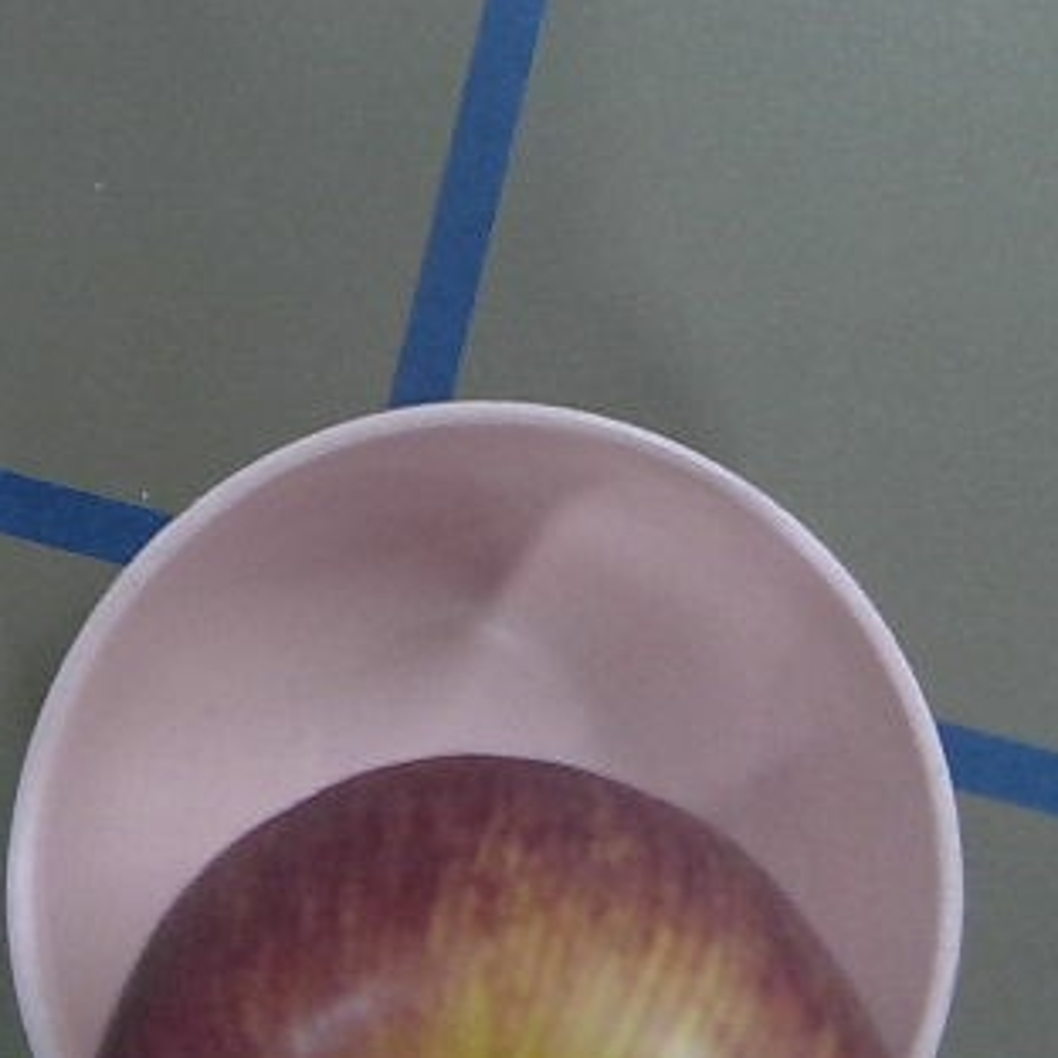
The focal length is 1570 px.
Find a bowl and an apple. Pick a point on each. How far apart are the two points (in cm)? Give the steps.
Bowl: pixel (300, 652), depth ≈ 23.6 cm
Apple: pixel (503, 957), depth ≈ 13.9 cm
Offset across the image ≈ 2.3 cm
Depth offset = 23.6 - 13.9 = 9.7 cm
Total distance = √(offset across the image² + depth offset²) = √(2.3² + 9.7²) = 10.0 cm
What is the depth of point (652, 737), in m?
0.238
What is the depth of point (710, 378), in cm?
25.6
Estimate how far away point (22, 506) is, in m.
0.253
